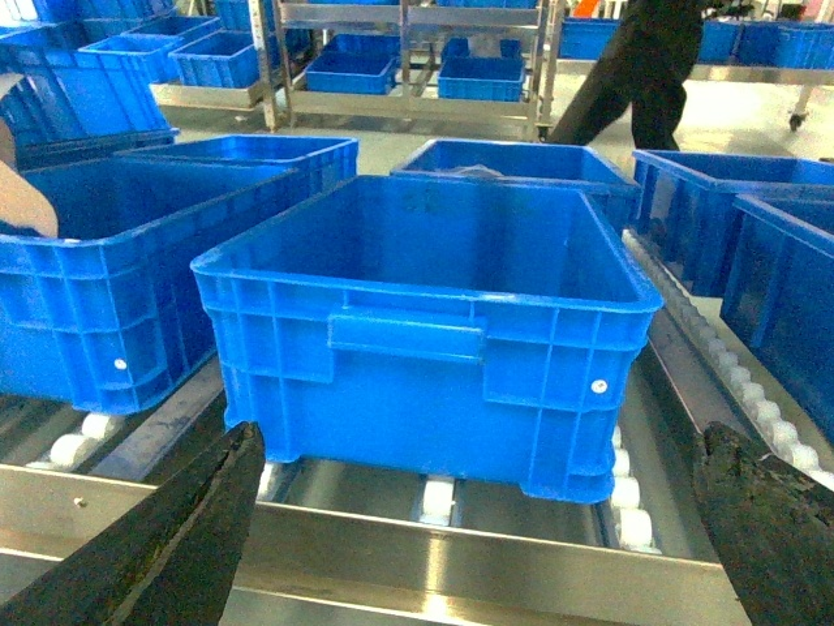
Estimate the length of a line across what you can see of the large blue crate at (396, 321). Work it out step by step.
Physical size ~ 30.0 cm
Edge pixels: (201, 295), (636, 354)
Size in the image = sqrt((636 - 201)**2 + (354 - 295)**2) = 439 px
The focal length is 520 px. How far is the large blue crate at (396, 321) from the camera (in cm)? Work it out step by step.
Depth = focal length * physical size / size in the image = 520 * 30.0 / 439 = 35.5 cm
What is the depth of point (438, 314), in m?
0.34
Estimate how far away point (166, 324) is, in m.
0.49
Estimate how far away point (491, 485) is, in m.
0.43
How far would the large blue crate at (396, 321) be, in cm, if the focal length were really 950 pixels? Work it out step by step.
Depth = focal length * physical size / size in the image = 950 * 30.0 / 439 = 64.9 cm
